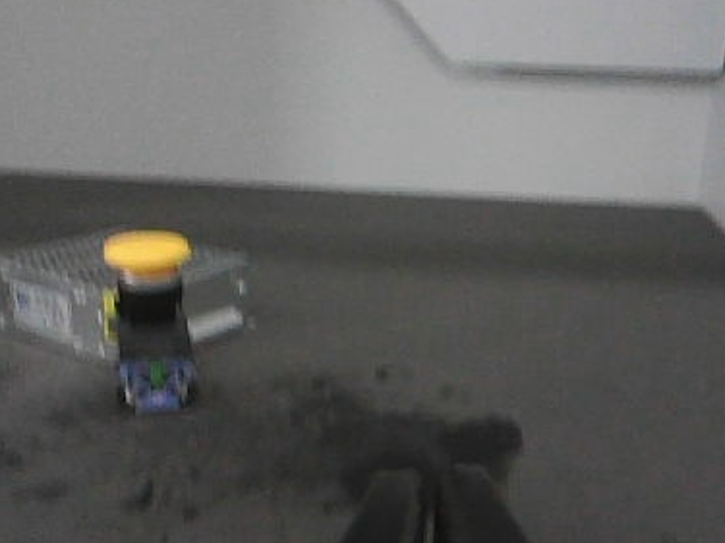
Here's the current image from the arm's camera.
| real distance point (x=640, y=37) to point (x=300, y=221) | 373 mm |
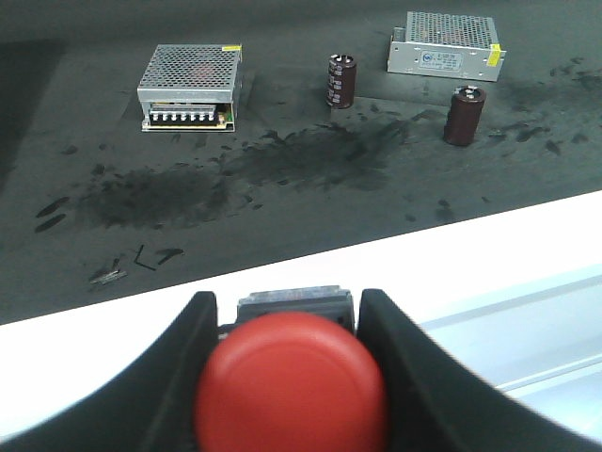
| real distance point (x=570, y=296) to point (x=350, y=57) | 304 mm |
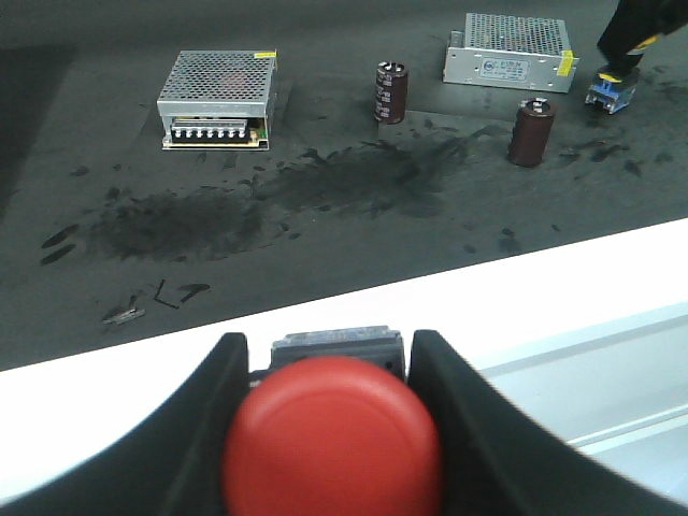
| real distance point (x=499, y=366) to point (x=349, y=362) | 250 mm |
